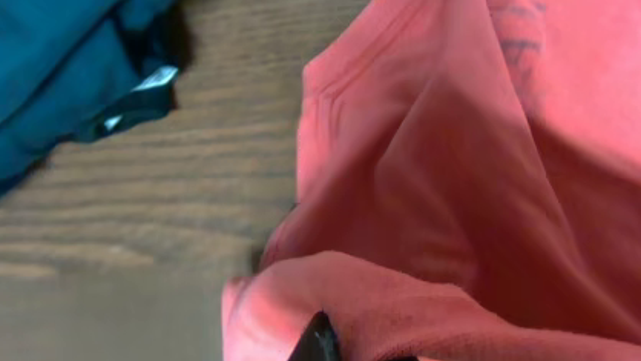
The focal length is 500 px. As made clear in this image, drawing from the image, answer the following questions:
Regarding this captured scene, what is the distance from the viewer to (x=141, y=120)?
0.28m

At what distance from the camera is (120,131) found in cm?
29.1

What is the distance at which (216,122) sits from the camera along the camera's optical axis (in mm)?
282

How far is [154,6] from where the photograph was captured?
0.23 metres

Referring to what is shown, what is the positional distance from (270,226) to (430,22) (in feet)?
0.44

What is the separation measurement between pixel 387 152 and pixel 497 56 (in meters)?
0.07

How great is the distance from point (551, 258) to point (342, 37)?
0.477 ft

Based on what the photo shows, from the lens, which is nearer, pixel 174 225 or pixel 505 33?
pixel 505 33

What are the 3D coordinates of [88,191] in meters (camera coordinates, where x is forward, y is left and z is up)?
(0.295, 0.133, -0.006)

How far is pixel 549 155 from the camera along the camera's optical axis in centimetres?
22.9

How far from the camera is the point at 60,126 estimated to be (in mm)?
246

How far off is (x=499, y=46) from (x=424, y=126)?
5.4cm

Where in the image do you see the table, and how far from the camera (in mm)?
(59, 329), 287 mm

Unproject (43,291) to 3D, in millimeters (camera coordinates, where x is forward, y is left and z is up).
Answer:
(293, 156, -62)

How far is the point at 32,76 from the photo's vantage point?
0.677 ft

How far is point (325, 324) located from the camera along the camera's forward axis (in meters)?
0.09

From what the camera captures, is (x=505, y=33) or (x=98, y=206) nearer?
(x=505, y=33)

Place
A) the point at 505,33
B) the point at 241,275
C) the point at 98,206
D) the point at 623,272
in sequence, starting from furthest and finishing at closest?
the point at 98,206
the point at 241,275
the point at 505,33
the point at 623,272
